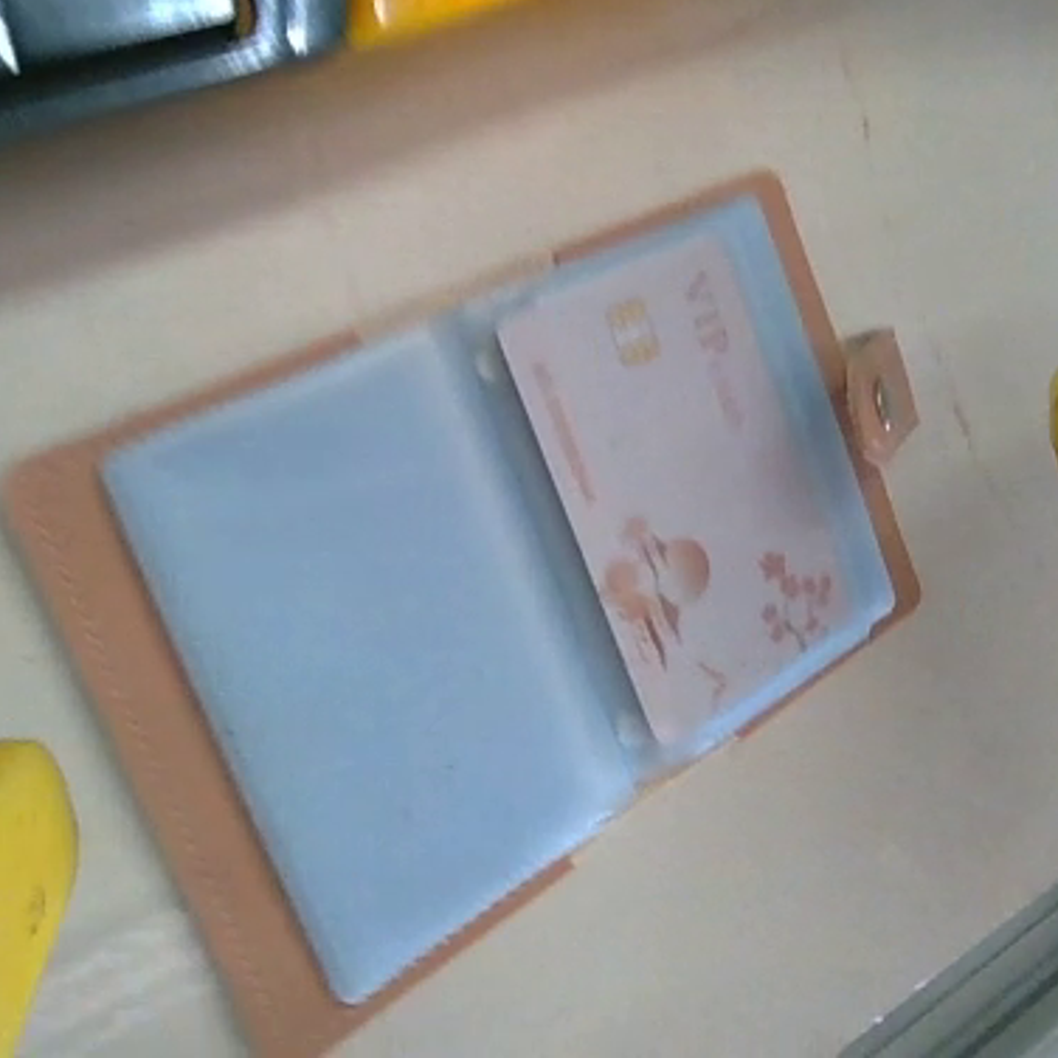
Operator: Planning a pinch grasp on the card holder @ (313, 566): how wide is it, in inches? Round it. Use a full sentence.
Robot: The real width of the card holder @ (313, 566) is roughly 4 in.
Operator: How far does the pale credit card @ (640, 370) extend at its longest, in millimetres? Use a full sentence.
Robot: Along its longest axis, the pale credit card @ (640, 370) measures 87 mm.
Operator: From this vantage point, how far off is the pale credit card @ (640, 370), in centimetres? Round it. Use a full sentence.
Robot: The pale credit card @ (640, 370) sits 21 cm from the camera.
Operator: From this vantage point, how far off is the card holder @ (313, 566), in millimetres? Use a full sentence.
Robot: The range from the camera to the card holder @ (313, 566) is 176 mm.
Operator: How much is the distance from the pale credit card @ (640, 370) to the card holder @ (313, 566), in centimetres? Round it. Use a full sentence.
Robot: The actual distance between the pale credit card @ (640, 370) and the card holder @ (313, 566) is close to 7 cm.
